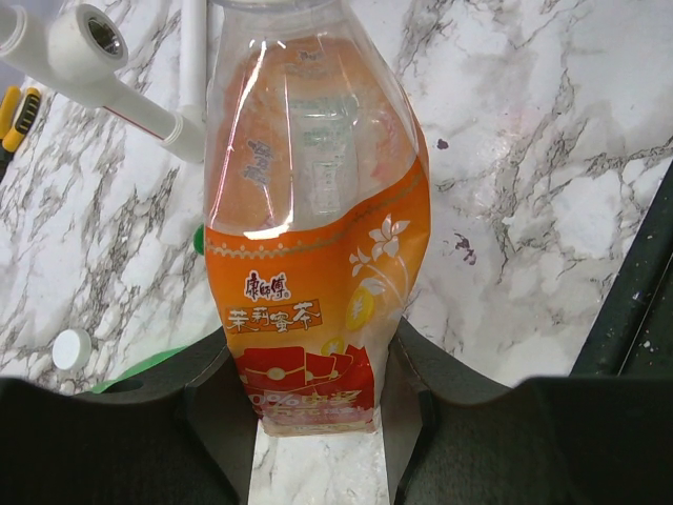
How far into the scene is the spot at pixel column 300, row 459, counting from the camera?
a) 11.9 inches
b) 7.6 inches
a
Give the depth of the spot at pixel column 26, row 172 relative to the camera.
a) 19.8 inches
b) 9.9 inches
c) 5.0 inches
a
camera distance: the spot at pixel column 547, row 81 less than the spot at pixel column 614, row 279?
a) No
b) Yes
a
